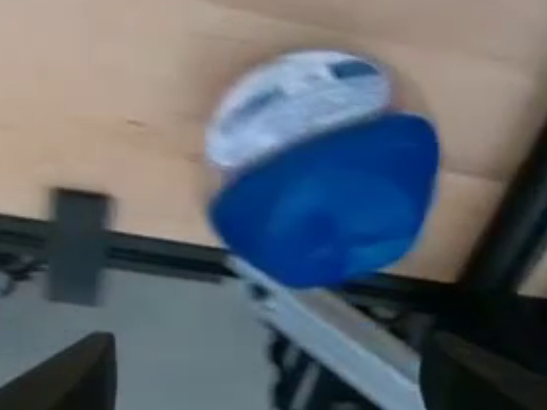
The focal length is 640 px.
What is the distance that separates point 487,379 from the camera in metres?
0.087

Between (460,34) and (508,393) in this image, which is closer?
(508,393)

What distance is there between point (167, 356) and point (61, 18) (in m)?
1.082

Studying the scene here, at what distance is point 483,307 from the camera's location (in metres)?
0.296

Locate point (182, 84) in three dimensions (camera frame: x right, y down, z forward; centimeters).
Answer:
(-3.5, -4.5, 24.0)

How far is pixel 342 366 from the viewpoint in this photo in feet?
0.895

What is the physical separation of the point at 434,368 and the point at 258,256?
0.282 ft

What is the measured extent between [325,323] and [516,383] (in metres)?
0.194

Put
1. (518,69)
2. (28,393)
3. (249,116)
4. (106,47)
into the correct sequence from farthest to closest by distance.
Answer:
(518,69)
(106,47)
(249,116)
(28,393)

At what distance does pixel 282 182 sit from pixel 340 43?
0.087 m

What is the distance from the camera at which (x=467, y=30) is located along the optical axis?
24.5cm

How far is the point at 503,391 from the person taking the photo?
0.275ft

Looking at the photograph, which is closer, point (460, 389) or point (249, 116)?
point (460, 389)

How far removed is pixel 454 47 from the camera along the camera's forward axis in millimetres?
248

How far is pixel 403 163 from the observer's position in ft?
0.576

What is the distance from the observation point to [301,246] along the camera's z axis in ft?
0.583

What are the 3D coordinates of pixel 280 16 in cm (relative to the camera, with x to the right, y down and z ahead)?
(0.2, -6.7, 23.1)

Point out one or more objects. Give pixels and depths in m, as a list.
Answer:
- blue-capped bottle (323,186): 0.173 m
